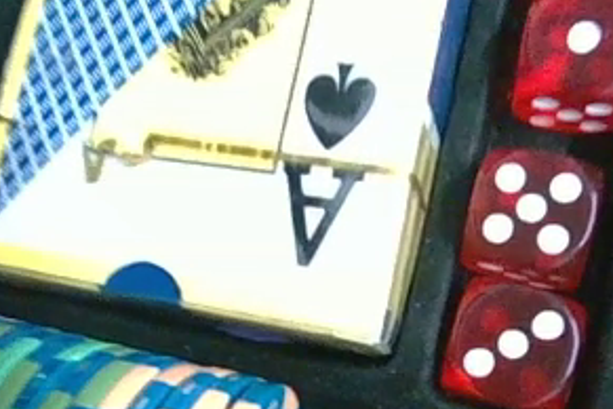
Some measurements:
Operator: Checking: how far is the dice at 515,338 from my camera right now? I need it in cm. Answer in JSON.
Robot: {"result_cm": 10}
